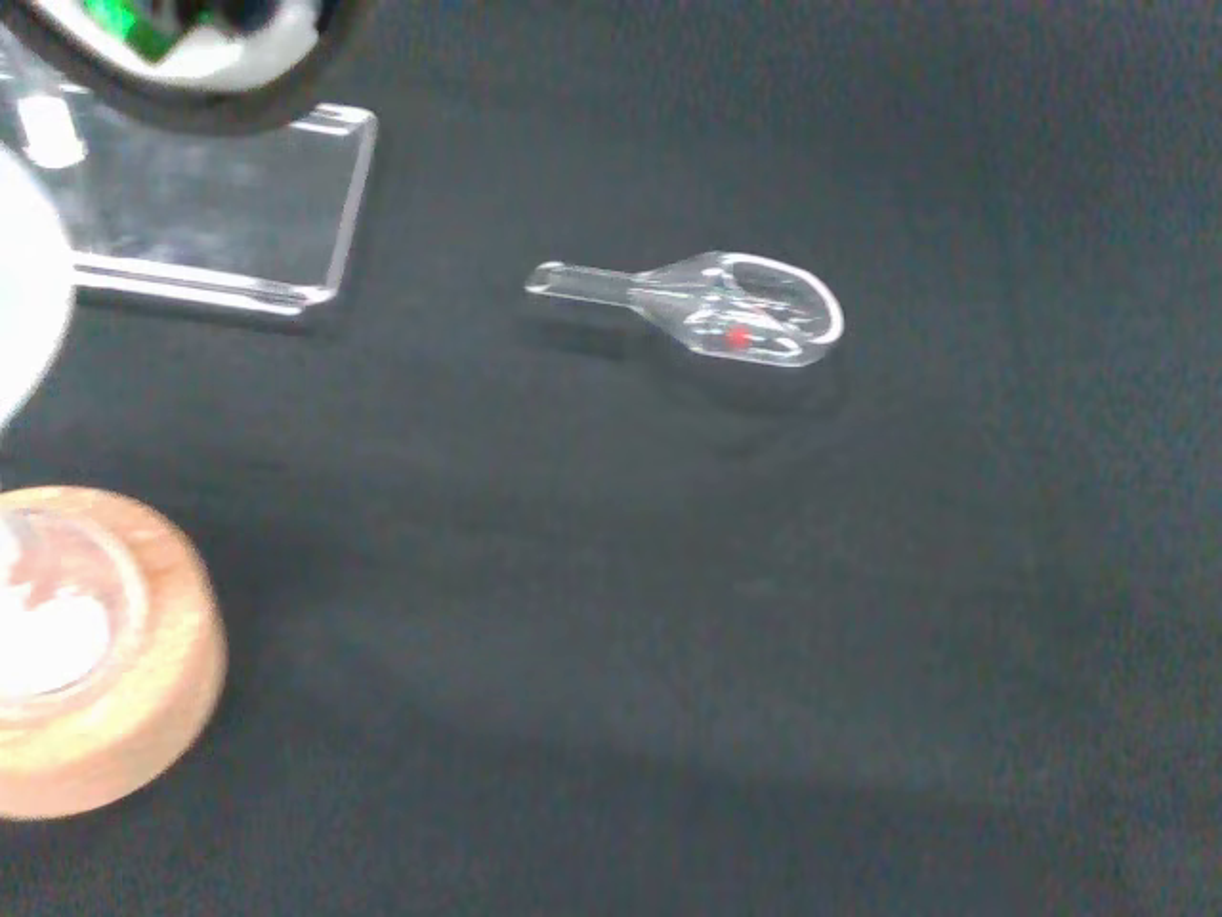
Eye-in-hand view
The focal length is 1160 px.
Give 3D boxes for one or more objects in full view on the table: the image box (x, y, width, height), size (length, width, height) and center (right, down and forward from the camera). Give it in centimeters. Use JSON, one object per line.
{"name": "clear plastic scoop", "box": [525, 252, 319, 115], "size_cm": [11.0, 3.1, 1.9], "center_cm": [2.7, -5.5, 40.8]}

